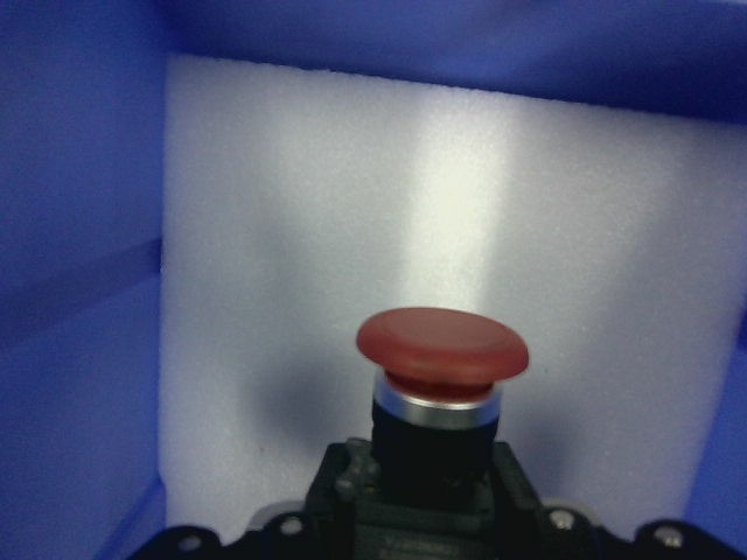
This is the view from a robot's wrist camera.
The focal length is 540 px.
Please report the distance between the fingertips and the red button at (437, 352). 2.1in away.
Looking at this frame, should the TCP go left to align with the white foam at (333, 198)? Yes.
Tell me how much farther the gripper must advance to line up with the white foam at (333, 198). 0.6in from the fingertips.
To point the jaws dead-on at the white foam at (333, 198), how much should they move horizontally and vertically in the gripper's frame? Move 1.0in left and 3.3in up.
